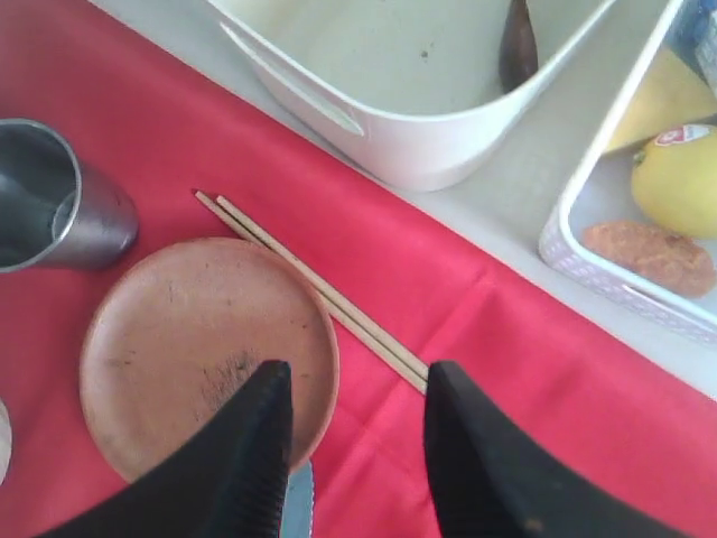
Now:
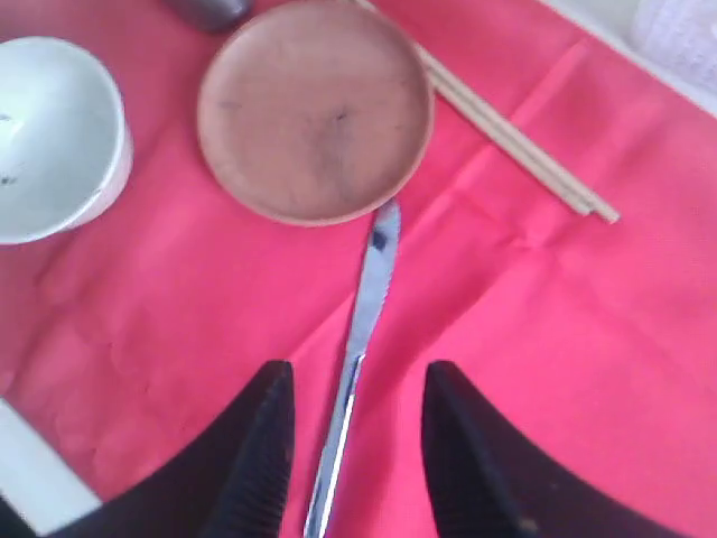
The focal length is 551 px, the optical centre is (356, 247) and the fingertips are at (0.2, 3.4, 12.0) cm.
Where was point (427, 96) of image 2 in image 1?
[331, 342]
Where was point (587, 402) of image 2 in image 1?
out of view
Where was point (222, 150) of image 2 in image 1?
[111, 420]
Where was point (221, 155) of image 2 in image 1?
[110, 426]
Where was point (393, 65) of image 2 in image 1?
[293, 306]
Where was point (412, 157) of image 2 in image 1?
[323, 414]
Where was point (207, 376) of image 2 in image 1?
out of view
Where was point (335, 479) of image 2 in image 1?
out of view
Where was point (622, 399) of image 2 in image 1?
out of view
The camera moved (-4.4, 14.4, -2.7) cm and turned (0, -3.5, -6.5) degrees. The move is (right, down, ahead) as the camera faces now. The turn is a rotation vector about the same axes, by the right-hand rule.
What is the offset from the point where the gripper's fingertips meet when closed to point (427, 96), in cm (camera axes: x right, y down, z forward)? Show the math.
Match in image 1: (331, 342)
Lens distortion: small
With the camera's turn undone = (331, 342) rotated by (0, 3.5, 6.5) degrees = (354, 340)
Parallax in y = 340 − 96 = 244 px
Pixels from centre = 340 − 247 = 93 px
Depth = (focal length × move down − pixels from centre × move ahead) / parallax = (551 × 14.4 − 93 × (-2.7)) / 244 = (7934.4 − (-251.1)) / 244 = 8185.5 / 244 = 33.5 cm
Right of the camera = (x − centre x) × depth / focal length = (427 − 356) × 33.5 / 551 = 4.3 cm
Down from the camera = (y − centre y) × depth / focal length = (96 − 247) × 33.5 / 551 = -9.2 cm
Offset = (right, down, depth) − fingertips = (4.3, -9.2, 33.5) − (0.2, 3.4, 12.0) = (4.1, -12.6, 21.5) cm
Between the fingers? no
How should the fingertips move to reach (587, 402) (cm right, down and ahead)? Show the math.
Match in image 1: out of view, so can't triangulate
Depth ≈ 29.7 cm
Right of the camera ≈ 12.3 cm
Down from the camera ≈ 8.3 cm
Offset = (right, down, depth) − fingertips = (12.3, 8.3, 29.7) − (0.2, 3.4, 12.0) = (12.1, 4.9, 17.7) cm
Between the fingers? no
